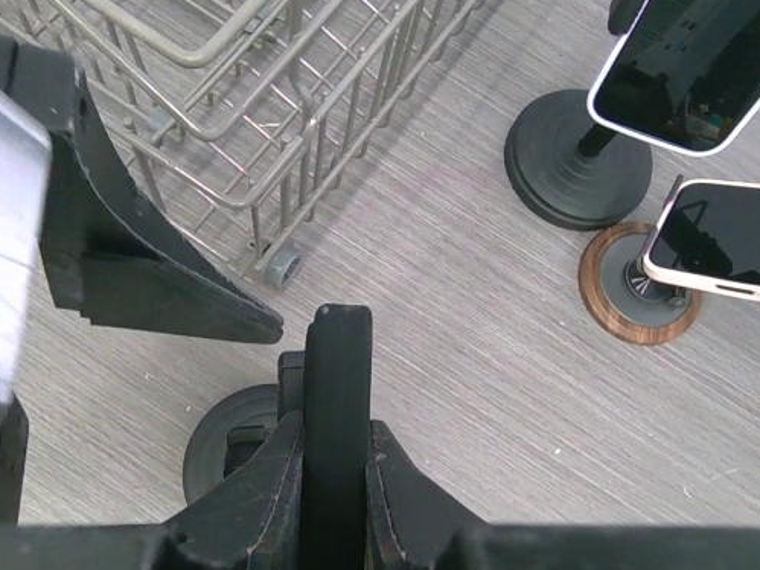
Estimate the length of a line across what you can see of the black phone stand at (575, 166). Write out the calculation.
Actual span: about 10.6 cm
Endpoints: (519, 118), (629, 212)
Span in the image = sqrt((629 - 519)^2 + (212 - 118)^2) = 145 px
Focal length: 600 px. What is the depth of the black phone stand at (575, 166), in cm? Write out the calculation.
Depth = focal length * actual span / span in the image = 600 * 10.6 / 145 = 43.9 cm
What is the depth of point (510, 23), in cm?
47.3
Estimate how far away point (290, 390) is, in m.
0.181
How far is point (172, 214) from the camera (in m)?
0.411
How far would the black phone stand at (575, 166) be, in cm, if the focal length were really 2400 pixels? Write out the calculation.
Depth = focal length * actual span / span in the image = 2400 * 10.6 / 145 = 175.4 cm
